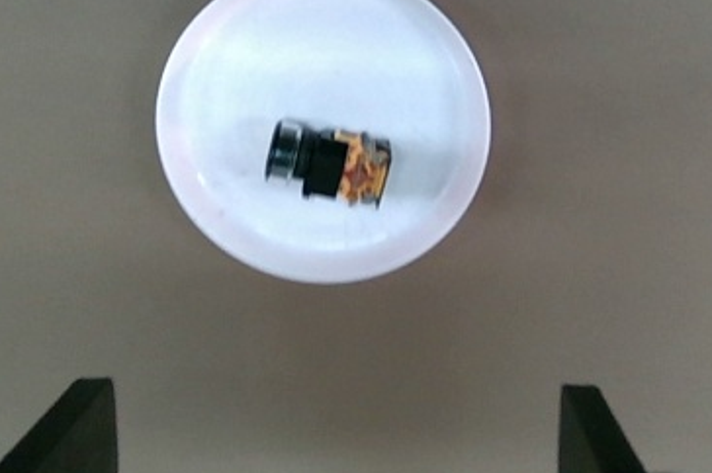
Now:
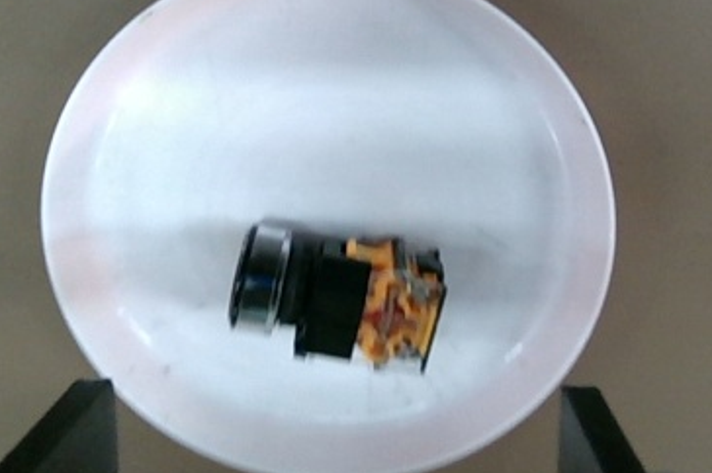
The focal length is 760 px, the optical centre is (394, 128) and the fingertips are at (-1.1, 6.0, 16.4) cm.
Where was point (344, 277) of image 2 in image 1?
[333, 149]
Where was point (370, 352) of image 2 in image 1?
[347, 195]
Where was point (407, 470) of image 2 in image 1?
[365, 274]
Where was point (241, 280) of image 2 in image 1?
[273, 151]
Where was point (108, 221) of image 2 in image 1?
[192, 118]
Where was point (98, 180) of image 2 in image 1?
[186, 93]
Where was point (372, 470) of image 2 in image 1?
[345, 271]
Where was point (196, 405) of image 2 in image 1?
[240, 234]
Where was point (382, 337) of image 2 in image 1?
[354, 186]
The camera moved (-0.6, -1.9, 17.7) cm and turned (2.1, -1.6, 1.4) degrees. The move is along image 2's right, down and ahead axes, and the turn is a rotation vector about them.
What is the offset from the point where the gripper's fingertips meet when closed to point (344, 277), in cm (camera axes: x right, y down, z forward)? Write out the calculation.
Same point in image 1: (333, 149)
Lens distortion: small
Corrected for the turn = (333, 149) rotated by (-2.1, 1.6, -1.4) degrees = (355, 178)
Shift in y = 178 - 277 = -99 px
Pixels from centre = 178 - 128 = 50 px
Depth = (focal length × move down - pixels from centre × move ahead) / shift = (760 × (-1.9) - 50 × 17.7) / (-99) = (-1444 - 885) / (-99) = -2329 / (-99) = 23.5 cm
Right of the camera = (x - centre x) × depth / focal length = (344 - 394) × 23.5 / 760 = -1.5 cm
Down from the camera = (y - centre y) × depth / focal length = (277 - 128) × 23.5 / 760 = 4.6 cm
From the fingertips = (right, down, depth) - fingertips = (-1.5, 4.6, 23.5) - (-1.1, 6.0, 16.4) = (-0.4, -1.4, 7.1) cm
Is that point where the fingertips would close? no
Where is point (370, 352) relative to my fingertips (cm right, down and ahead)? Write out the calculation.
Same point in image 1: (347, 195)
Lens distortion: small
Corrected for the turn = (347, 195) rotated by (-2.1, 1.6, -1.4) degrees = (370, 224)
Shift in y = 224 - 352 = -128 px
Pixels from centre = 224 - 128 = 96 px
Depth = (focal length × move down - pixels from centre × move ahead) / shift = (760 × (-1.9) - 96 × 17.7) / (-128) = (-1444 - 1699.2) / (-128) = -3143.2 / (-128) = 24.6 cm
Right of the camera = (x - centre x) × depth / focal length = (370 - 394) × 24.6 / 760 = -0.8 cm
Down from the camera = (y - centre y) × depth / focal length = (352 - 128) × 24.6 / 760 = 7.3 cm
From the fingertips = (right, down, depth) - fingertips = (-0.8, 7.3, 24.6) - (-1.1, 6.0, 16.4) = (0.3, 1.3, 8.2) cm
Is that point where the fingertips would close? no
